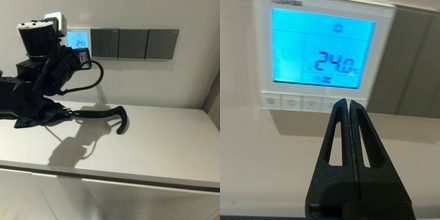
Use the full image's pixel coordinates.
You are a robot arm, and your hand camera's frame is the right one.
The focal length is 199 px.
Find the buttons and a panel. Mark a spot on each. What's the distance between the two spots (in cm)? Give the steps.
Buttons: pixel (311, 104), depth ≈ 15.9 cm
Panel: pixel (323, 48), depth ≈ 13.4 cm
Difference across the image ≈ 3.8 cm
Depth difference = 15.9 - 13.4 = 2.5 cm
Total distance = √(difference across the image² + depth difference²) = √(3.8² + 2.5²) = 4.5 cm
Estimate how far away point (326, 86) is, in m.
0.15
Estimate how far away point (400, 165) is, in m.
0.24
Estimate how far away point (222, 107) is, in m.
0.17
